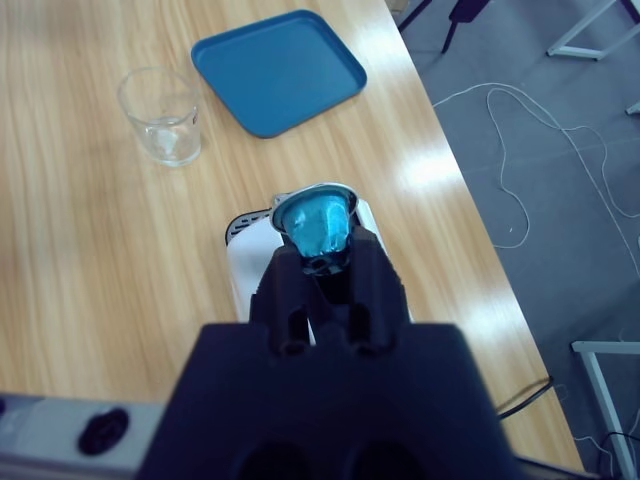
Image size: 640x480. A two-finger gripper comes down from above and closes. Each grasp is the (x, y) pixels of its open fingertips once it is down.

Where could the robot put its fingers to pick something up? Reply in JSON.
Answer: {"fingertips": [[125, 140], [210, 125]]}

